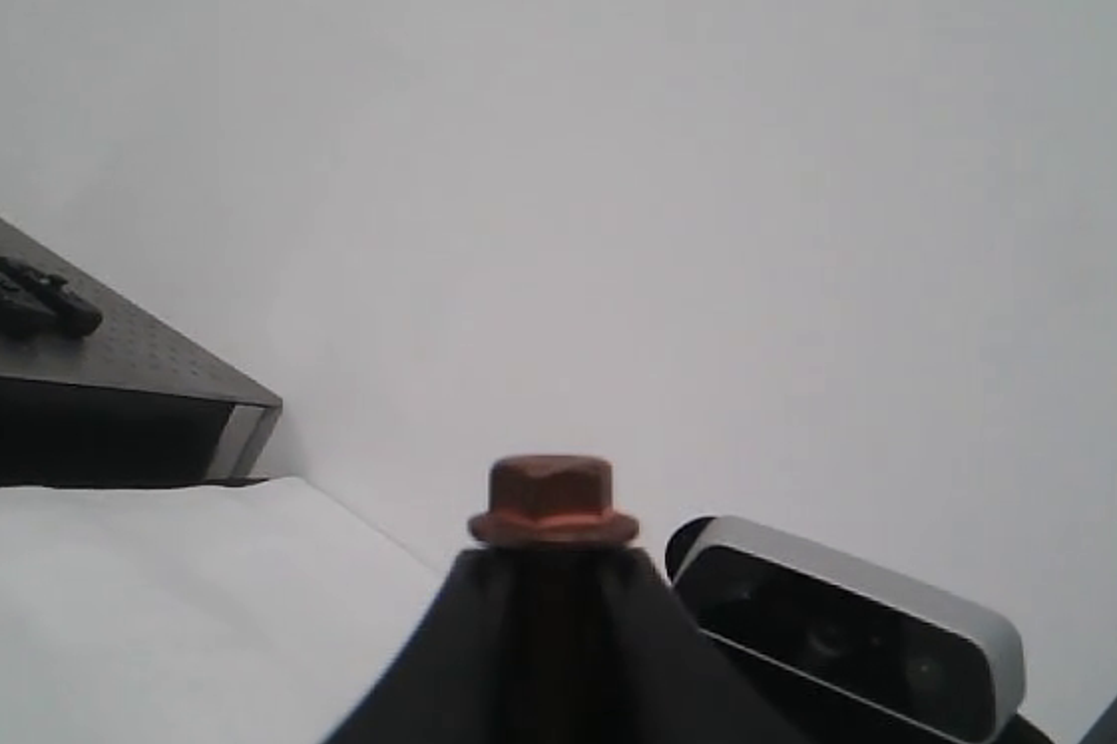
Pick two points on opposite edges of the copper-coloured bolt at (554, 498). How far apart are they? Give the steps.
Real size ≈ 1.0 cm
Endpoints: (554, 456), (554, 546)
Apparent size = 546 - 456 = 90 px
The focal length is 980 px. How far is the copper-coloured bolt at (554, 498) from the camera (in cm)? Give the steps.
Distance from the camera = focal length * real size / apparent size = 980 * 1.0 / 90 = 10.9 cm
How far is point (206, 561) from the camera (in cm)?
63.4
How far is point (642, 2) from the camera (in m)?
0.81
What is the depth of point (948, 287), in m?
0.71
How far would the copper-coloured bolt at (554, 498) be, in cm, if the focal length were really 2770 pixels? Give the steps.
Distance from the camera = focal length * real size / apparent size = 2770 * 1.0 / 90 = 30.8 cm
